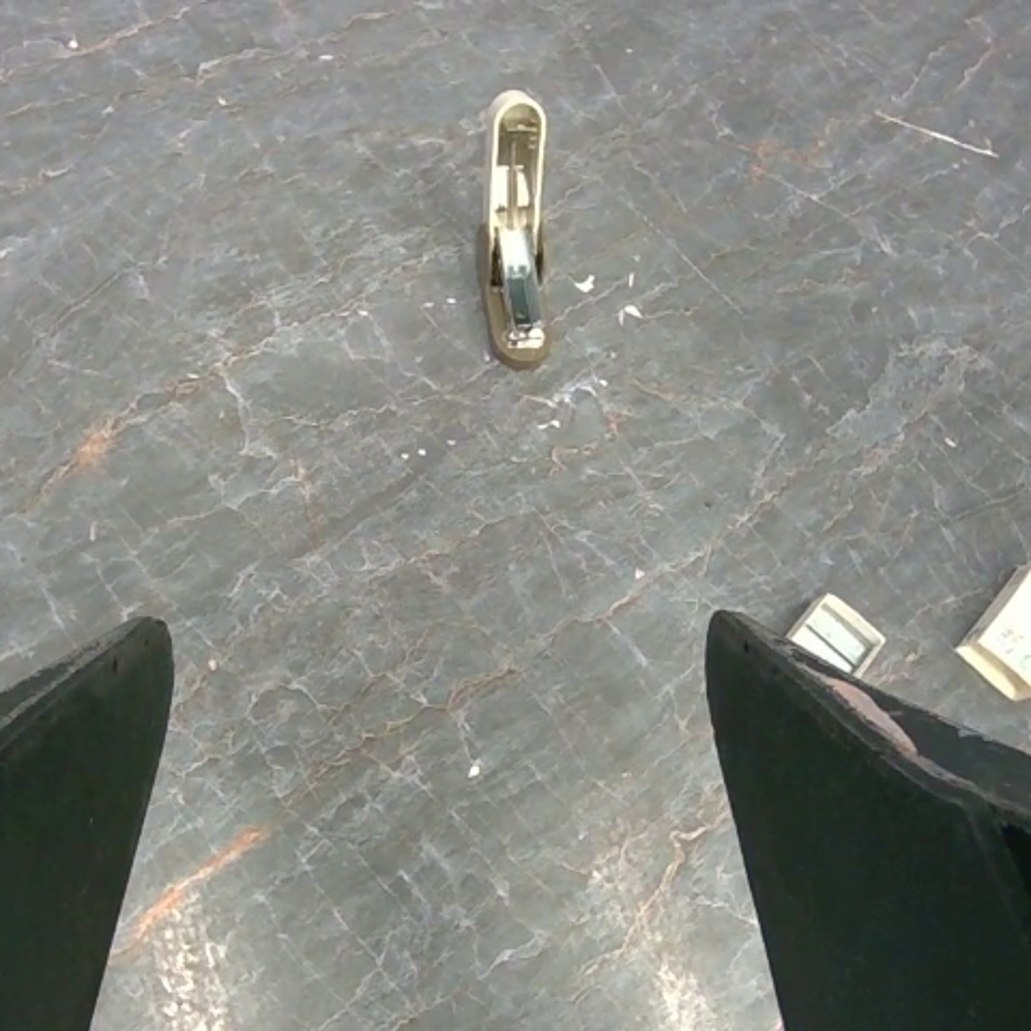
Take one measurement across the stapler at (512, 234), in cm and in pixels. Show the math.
Real size ≈ 11.3 cm
Opposite edges: (507, 91), (518, 368)
Size in pixels = sqrt((518 - 507)^2 + (368 - 91)^2) = 277 px
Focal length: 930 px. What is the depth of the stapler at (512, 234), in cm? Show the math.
Distance from the camera = focal length * real size / size in pixels = 930 * 11.3 / 277 = 37.9 cm
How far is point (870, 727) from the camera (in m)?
0.10
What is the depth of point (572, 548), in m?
0.39
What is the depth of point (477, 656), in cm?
36.4
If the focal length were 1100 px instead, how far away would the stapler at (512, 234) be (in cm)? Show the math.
Distance from the camera = focal length * real size / size in pixels = 1100 * 11.3 / 277 = 44.9 cm
